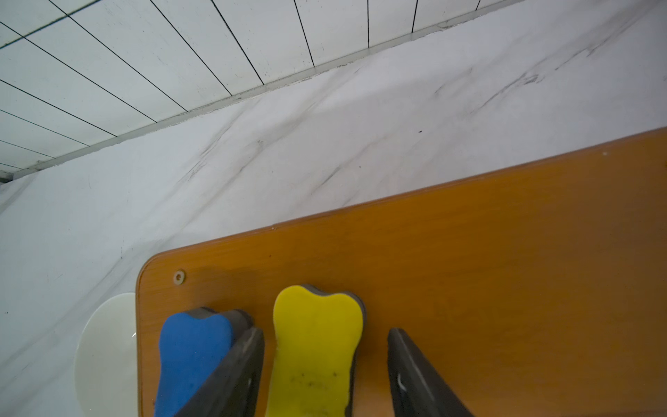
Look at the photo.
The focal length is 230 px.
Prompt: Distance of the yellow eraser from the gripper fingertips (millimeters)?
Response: 14mm

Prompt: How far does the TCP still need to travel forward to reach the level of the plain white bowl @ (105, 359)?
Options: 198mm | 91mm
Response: 91mm

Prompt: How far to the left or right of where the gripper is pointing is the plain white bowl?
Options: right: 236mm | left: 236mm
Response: left: 236mm

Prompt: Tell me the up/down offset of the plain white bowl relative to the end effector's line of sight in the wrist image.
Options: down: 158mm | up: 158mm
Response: down: 158mm

